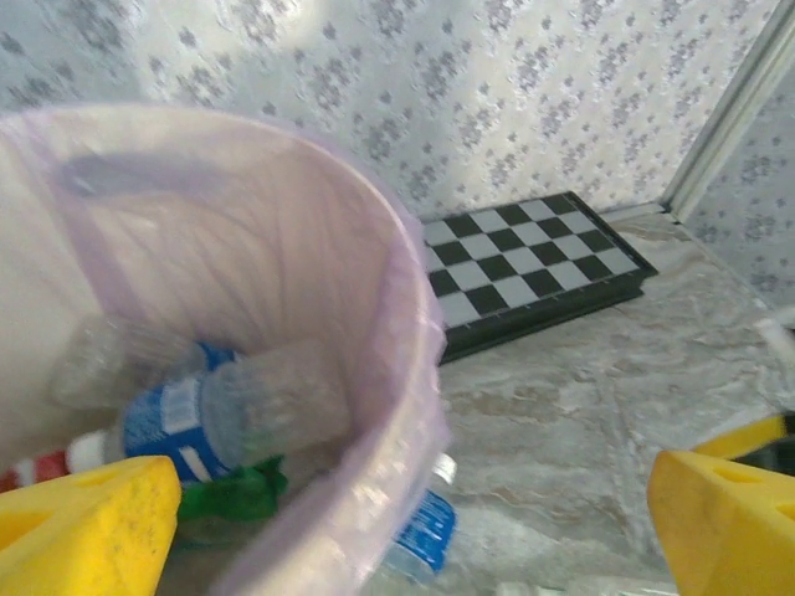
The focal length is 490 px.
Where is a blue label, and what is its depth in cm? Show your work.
Pixel: (164, 416)
Edges: (156, 388), (183, 484)
Apparent span = sqrt((183 - 156)**2 + (484 - 388)**2) = 100 px
True span ~ 5.8 cm
Depth = focal length * true span / apparent span = 490 * 5.8 / 100 = 28.4 cm
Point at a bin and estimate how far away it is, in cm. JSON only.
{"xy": [214, 226], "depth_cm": 30.9}
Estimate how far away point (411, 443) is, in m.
0.158
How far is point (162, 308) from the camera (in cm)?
36.3
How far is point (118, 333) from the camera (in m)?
0.332
